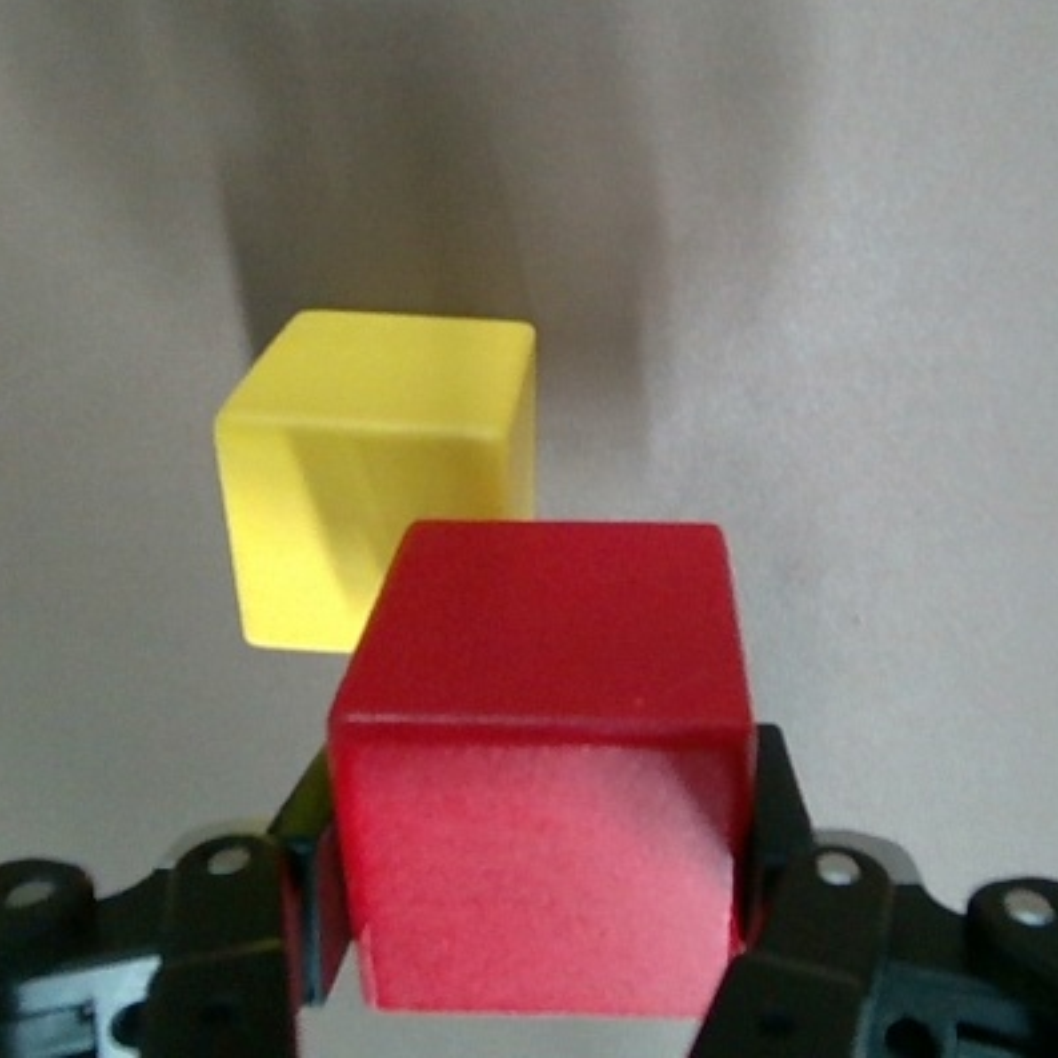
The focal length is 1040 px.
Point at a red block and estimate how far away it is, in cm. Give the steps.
Position in the image: (542, 712)
Endpoints: (333, 764), (751, 772)
Size in pixels = sqrt((751 - 333)^2 + (772 - 764)^2) = 418 px
True size ≈ 4.8 cm
Distance = focal length * true size / size in pixels = 1040 * 4.8 / 418 = 11.9 cm
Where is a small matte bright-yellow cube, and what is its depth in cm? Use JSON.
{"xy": [369, 425], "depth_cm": 16.7}
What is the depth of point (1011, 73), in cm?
19.0
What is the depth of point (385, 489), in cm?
16.9
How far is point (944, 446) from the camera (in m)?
0.227
